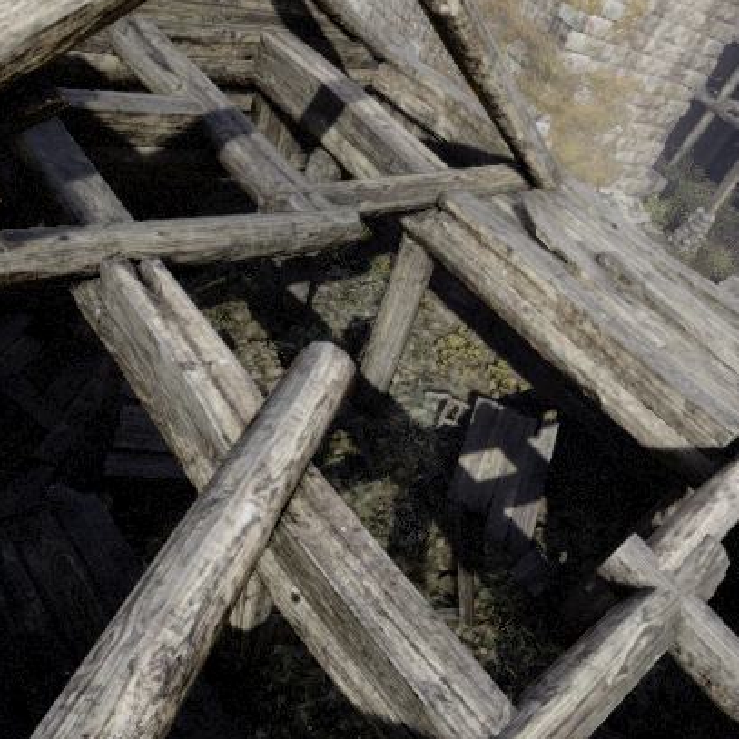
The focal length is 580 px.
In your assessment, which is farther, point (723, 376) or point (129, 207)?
point (129, 207)

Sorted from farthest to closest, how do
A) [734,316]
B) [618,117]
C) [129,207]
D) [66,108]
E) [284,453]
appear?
1. [618,117]
2. [129,207]
3. [734,316]
4. [66,108]
5. [284,453]

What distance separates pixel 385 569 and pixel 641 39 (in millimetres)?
15724

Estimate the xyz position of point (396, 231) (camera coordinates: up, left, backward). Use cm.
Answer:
(278, -63, -1202)

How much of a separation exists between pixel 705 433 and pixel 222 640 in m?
4.85

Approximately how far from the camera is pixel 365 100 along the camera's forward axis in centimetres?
850

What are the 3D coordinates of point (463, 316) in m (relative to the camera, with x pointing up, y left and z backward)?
(1.01, -1.91, -11.33)

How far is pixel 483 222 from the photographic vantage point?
22.5 ft

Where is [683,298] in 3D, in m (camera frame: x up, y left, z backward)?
(0.91, -4.07, -7.06)

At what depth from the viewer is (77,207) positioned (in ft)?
16.6

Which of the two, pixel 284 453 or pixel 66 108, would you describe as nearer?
pixel 284 453

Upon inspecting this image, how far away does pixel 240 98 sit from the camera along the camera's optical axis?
32.9ft

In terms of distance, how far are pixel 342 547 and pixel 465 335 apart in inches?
327

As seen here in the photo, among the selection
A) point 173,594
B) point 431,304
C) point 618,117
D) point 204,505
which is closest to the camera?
point 173,594

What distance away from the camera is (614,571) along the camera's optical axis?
3840 mm

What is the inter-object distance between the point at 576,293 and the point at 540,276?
45 centimetres

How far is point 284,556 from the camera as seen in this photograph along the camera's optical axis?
364 cm

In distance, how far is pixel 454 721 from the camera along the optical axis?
287cm

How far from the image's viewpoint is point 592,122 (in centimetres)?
1539

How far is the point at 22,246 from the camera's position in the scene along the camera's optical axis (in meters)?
4.59

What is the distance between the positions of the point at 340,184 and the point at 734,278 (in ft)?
44.6

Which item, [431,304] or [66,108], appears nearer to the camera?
[66,108]

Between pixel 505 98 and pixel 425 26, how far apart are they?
514 inches
